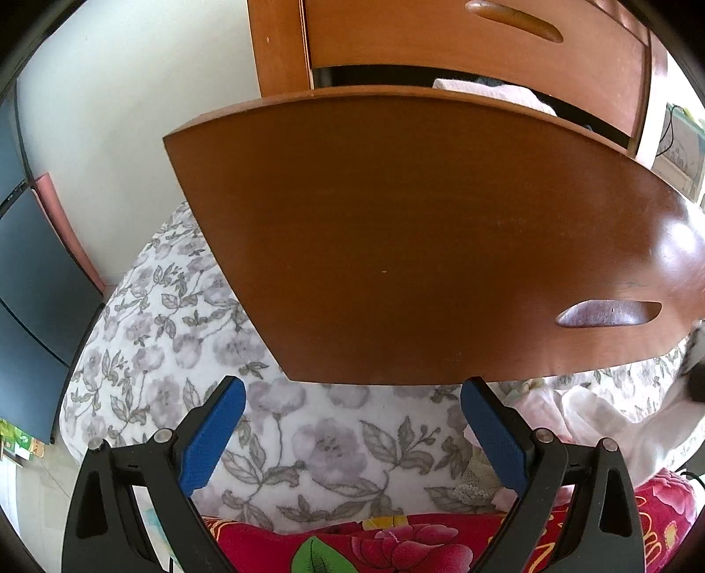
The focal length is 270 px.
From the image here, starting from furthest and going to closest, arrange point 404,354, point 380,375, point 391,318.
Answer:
point 380,375 > point 404,354 > point 391,318

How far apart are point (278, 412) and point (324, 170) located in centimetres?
26.1

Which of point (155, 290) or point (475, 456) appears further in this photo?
point (155, 290)

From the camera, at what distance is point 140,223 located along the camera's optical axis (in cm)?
76.3

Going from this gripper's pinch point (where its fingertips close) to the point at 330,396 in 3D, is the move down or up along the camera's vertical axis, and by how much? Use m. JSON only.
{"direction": "down", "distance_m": 0.063}

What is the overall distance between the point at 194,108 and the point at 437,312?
0.762 meters

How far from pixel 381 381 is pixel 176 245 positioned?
523mm

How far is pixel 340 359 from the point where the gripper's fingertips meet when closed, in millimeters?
9

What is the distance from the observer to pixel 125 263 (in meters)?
0.941

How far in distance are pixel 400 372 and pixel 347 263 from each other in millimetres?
81

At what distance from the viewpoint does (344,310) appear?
0.099m

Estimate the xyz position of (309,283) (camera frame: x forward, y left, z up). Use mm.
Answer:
(89, 14, 6)

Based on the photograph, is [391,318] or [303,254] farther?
[391,318]

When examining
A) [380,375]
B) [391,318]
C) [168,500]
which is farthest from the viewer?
[380,375]

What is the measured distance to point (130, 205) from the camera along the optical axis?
695 mm

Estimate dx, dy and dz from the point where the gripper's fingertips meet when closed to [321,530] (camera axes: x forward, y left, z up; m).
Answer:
(0.029, 0.024, -0.149)

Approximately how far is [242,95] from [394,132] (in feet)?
2.181

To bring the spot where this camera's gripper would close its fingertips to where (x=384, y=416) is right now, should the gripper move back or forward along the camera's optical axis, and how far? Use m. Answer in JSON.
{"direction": "forward", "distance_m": 0.123}

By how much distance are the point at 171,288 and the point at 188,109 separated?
49.6 centimetres

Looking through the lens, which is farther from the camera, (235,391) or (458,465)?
(458,465)

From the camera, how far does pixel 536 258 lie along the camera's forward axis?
0.071m

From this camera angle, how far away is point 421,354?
0.400 ft

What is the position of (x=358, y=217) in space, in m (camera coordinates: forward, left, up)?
(0.067, -0.002, 0.022)

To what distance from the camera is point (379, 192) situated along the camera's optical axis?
6.1 cm

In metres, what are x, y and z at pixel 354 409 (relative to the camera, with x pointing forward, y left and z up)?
(0.260, -0.002, -0.109)

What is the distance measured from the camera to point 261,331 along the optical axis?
11.5cm

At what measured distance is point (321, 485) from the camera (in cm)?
21.2
